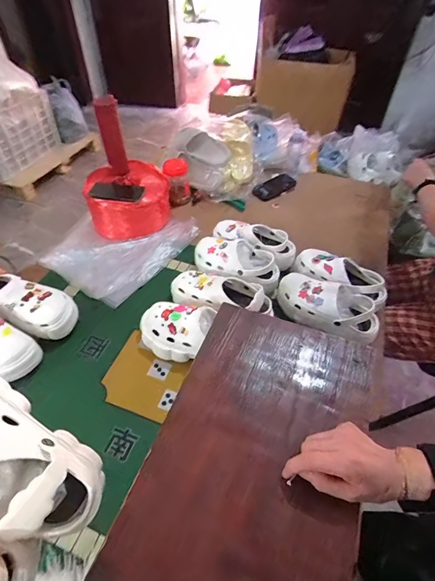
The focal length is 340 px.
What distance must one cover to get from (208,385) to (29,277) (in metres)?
0.768

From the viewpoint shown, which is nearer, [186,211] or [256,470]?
[256,470]

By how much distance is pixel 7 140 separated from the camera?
2186mm

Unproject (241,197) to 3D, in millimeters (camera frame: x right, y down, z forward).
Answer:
(84, -328, 1200)

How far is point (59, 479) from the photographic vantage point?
37.0cm

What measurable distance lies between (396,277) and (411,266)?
0.237ft

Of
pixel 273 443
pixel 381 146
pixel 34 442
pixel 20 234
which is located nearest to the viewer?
pixel 34 442

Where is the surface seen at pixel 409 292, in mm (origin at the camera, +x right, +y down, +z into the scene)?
(691, 8, 1222)

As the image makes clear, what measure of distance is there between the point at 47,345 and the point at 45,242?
1.656 metres

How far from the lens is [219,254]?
91.3cm

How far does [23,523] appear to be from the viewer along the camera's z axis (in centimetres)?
34.0

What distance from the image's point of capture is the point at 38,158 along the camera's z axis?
7.707 feet

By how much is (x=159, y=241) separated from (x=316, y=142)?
0.837m

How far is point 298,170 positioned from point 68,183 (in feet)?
6.149

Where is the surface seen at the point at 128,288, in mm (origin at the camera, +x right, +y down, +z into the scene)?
(-245, -5, 931)

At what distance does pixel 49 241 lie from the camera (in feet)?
7.237

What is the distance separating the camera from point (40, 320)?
77.5 cm

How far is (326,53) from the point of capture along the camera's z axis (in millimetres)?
2055

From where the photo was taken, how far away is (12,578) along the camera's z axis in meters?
0.355

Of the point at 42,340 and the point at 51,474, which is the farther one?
the point at 42,340

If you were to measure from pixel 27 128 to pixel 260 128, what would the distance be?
5.778ft

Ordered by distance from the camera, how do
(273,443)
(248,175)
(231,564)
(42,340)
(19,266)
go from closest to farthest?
(231,564), (273,443), (42,340), (248,175), (19,266)

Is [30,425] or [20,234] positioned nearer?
[30,425]
